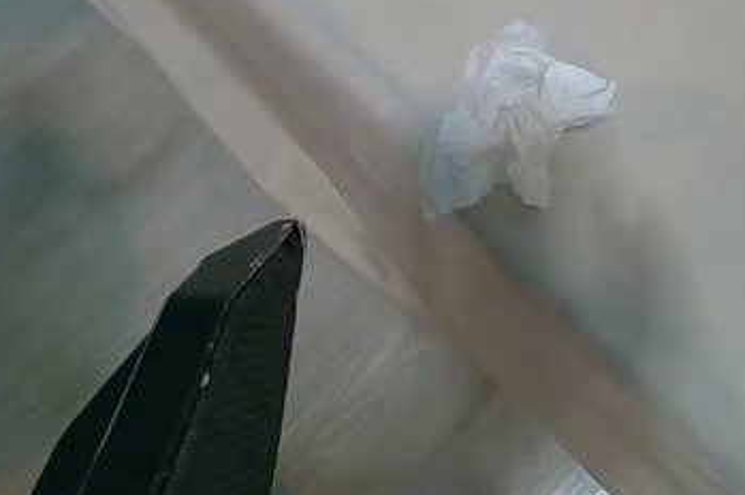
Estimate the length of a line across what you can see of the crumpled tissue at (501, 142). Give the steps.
True size ≈ 6.3 cm
Edge pixels: (458, 210), (557, 58)
Size in the image = √((557 - 458)² + (210 - 58)²) = 181 px
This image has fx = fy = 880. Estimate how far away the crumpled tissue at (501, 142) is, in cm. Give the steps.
Distance from the camera = focal length × true size / size in the image = 880 × 6.3 / 181 = 30.6 cm
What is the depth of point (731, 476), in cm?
28.1
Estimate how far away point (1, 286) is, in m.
0.823
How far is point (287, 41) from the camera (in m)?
0.357
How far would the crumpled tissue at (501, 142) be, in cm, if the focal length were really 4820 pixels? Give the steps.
Distance from the camera = focal length × true size / size in the image = 4820 × 6.3 / 181 = 167.8 cm
